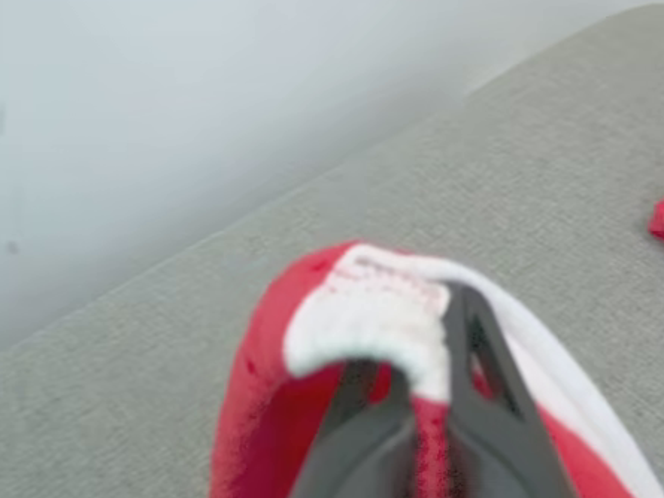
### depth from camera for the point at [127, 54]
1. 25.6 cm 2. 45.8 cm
2.

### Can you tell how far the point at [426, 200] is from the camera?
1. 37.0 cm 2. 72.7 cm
1.

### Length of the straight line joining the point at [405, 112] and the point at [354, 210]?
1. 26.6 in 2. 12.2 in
2.

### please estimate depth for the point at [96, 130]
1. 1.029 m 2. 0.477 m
2.

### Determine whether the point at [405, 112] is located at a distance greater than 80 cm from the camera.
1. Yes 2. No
2.

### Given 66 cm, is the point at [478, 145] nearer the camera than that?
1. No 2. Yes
2.

